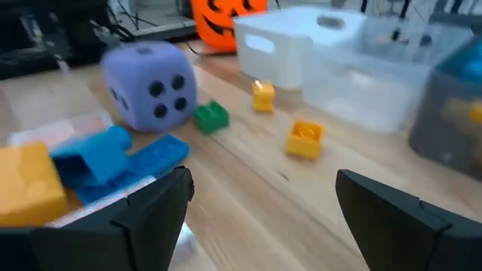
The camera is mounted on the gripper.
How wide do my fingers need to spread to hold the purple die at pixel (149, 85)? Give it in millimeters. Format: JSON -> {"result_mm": 95}
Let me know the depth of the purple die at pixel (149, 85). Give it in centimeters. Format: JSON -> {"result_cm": 24.8}
